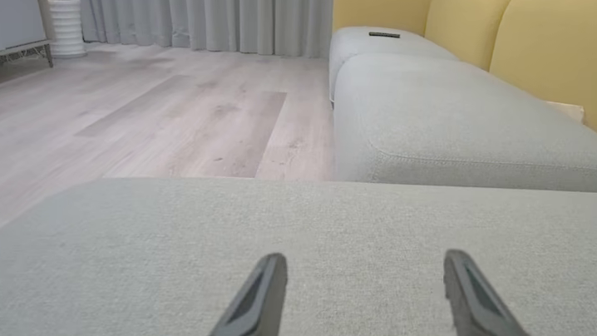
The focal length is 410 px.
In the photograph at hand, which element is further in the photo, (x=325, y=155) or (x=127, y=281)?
(x=325, y=155)

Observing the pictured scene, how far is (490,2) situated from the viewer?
66.47 inches

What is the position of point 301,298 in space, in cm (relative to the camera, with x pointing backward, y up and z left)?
(-27.9, -9.1, -0.1)

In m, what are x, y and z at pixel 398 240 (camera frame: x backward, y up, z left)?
(-0.343, -0.063, -0.087)

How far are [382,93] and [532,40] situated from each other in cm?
67.0

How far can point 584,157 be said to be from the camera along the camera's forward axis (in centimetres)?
67.5

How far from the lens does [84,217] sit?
0.408 m

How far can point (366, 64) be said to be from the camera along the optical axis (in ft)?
4.599

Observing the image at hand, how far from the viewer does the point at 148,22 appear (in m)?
3.830

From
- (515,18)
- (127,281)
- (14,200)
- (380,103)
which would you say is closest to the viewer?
(127,281)

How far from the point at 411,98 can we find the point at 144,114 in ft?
4.668

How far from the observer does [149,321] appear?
0.873ft

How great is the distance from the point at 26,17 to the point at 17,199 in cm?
183.9

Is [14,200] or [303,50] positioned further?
[303,50]

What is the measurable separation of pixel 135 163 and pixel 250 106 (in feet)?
2.723

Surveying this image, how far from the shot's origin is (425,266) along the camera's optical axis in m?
0.305

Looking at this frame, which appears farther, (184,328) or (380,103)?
(380,103)

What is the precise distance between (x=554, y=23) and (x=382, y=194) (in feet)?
3.537

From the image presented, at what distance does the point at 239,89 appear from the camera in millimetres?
2571

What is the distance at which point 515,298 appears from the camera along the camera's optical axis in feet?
0.872

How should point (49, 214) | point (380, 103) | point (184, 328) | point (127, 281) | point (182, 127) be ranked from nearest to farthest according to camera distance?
point (184, 328) < point (127, 281) < point (49, 214) < point (380, 103) < point (182, 127)

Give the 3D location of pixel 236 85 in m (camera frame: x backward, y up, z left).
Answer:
(-2.654, 0.492, 0.363)

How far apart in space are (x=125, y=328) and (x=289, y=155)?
1.347 m
